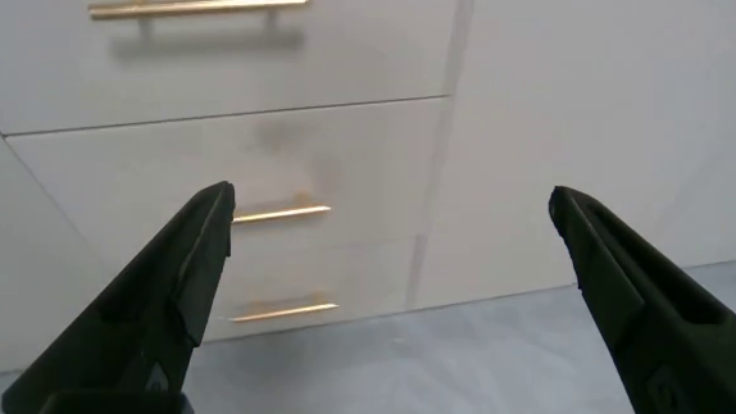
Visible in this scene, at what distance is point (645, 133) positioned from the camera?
0.561 m

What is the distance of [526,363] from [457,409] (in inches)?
6.49

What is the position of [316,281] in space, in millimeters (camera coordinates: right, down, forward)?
(-83, 117, 664)

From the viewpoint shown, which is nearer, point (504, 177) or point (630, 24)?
point (630, 24)

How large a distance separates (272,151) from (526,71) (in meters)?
0.282

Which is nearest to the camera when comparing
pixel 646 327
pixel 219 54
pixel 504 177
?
pixel 646 327

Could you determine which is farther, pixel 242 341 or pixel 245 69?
pixel 242 341

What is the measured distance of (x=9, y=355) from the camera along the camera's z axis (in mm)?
657

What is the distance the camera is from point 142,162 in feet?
1.384

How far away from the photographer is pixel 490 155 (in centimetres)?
52.8

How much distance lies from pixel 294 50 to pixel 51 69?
0.196 meters

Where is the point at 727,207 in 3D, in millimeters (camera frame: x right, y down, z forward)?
(653, 0, 764)

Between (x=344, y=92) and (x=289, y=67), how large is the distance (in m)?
0.060

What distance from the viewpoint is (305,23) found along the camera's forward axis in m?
0.354

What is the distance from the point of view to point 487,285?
81.3cm

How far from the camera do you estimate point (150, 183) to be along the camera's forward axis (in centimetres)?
44.6

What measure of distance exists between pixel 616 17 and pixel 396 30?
0.226m

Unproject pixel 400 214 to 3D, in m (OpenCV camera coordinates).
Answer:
(0.044, 0.010, 0.580)

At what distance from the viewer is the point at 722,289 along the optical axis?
0.909m

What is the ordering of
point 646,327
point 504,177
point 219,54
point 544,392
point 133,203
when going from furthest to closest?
point 544,392 > point 504,177 > point 133,203 > point 219,54 > point 646,327

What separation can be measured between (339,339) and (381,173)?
1.420 feet

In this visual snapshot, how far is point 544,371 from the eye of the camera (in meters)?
0.794

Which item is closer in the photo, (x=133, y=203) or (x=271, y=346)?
(x=133, y=203)
